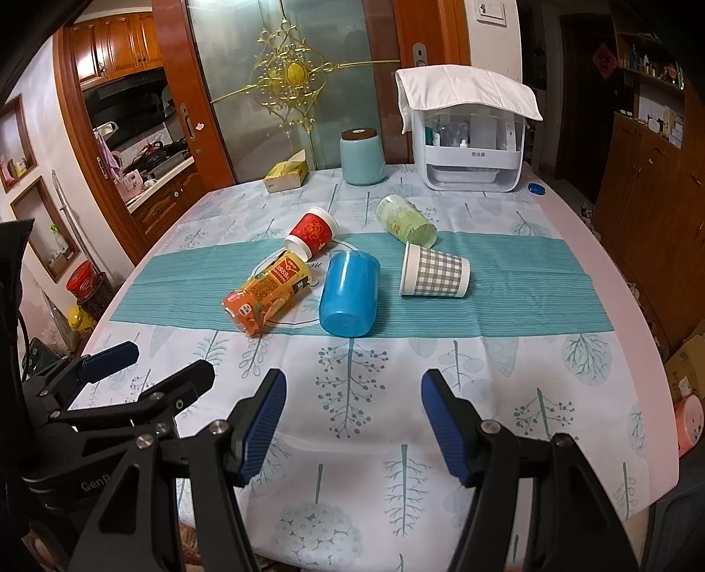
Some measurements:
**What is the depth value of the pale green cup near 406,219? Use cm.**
40.2 cm or so.

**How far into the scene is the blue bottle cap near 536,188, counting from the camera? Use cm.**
I'd say 53.7 cm.

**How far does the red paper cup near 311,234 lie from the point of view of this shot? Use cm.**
41.9 cm.

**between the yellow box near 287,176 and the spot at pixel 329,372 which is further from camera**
The yellow box near 287,176 is farther.

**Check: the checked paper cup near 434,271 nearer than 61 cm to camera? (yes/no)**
yes

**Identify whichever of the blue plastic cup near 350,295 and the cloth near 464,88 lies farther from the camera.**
It's the cloth.

